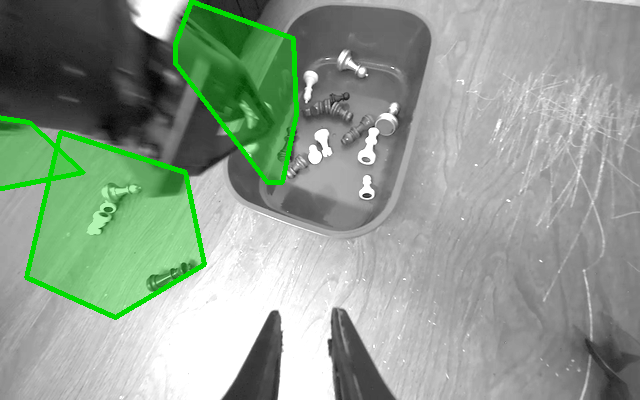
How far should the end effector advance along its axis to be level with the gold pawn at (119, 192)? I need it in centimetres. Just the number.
20.1
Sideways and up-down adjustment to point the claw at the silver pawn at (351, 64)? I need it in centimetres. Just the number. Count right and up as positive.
4.9, 10.2
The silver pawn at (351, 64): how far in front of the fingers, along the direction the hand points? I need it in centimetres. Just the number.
26.8
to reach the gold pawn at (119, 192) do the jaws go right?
no
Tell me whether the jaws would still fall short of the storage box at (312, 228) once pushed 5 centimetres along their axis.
yes
